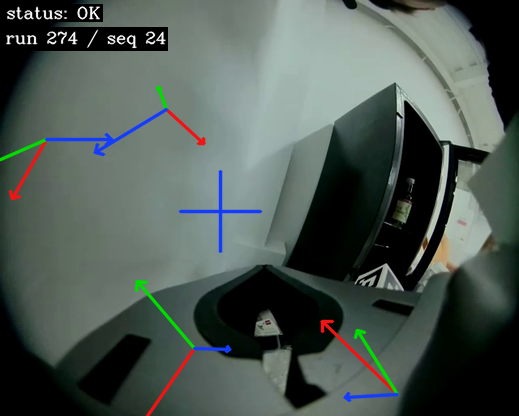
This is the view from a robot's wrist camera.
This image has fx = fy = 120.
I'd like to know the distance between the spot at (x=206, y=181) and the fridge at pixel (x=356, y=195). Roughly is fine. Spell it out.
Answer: nineteen inches
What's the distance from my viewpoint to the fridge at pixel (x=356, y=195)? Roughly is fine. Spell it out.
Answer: eleven inches
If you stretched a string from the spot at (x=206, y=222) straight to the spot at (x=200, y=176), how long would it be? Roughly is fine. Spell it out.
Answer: seven inches
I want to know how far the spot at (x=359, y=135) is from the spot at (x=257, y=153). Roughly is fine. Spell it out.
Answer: fourteen inches
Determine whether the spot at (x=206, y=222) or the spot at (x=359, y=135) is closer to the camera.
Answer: the spot at (x=359, y=135)
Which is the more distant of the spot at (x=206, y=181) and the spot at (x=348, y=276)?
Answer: the spot at (x=206, y=181)
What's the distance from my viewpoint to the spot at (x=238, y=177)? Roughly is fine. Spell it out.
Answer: eighteen inches
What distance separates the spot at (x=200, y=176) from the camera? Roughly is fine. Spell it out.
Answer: fifteen inches
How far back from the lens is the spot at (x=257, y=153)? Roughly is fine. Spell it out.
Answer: eighteen inches
